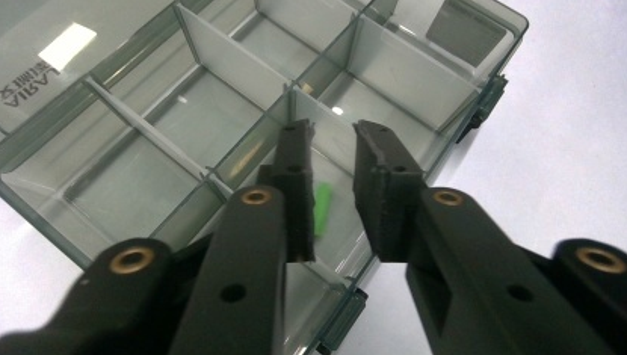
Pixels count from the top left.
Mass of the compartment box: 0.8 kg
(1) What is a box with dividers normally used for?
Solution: Sorting and storing small items.
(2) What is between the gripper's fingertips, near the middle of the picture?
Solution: It is a small, narrow bright green object.
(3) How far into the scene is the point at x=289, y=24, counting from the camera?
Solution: About 7.2 inches.
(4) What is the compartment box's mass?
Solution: 0.8 kg
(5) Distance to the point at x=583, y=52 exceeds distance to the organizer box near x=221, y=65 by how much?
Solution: About 1.6 inches.
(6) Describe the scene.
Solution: A clear, grey-tinted plastic box divided into compartments sits on a pale surface. Two black gripper fingers reach over it from the bottom of the view, and most of the compartments look empty.
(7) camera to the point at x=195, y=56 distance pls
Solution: About 6.7 inches.
